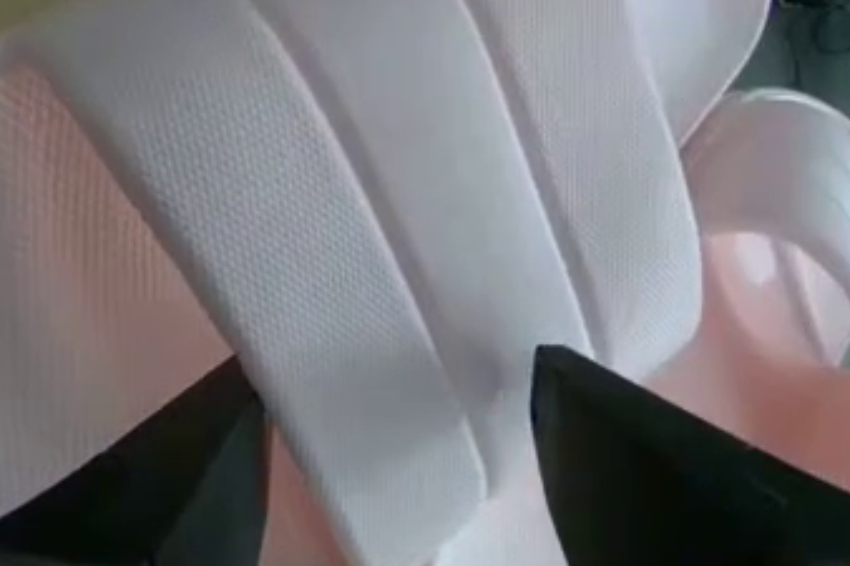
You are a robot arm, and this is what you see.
In this image, is the wide strap near (179, 84) less than 8 cm from the tips of the fingers? (yes/no)
Yes
